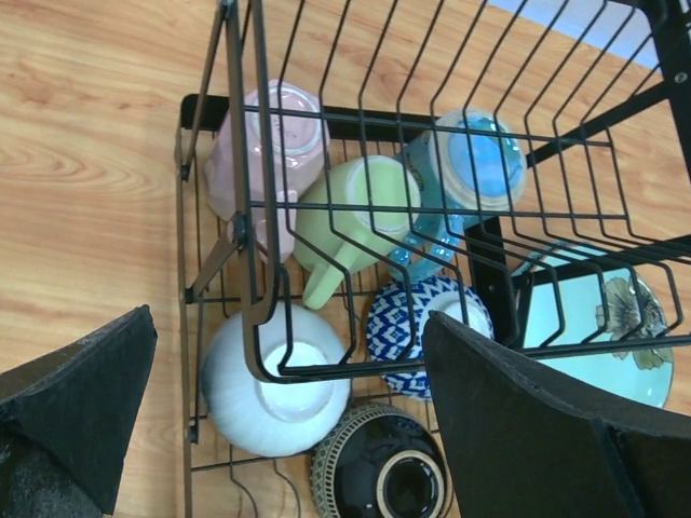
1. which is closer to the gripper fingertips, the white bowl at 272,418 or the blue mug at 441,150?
white bowl
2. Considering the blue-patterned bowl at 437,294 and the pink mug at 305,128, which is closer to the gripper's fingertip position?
pink mug
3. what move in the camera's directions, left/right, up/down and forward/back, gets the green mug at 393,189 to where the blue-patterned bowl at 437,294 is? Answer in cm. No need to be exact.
5 to the right, 8 down, 6 forward
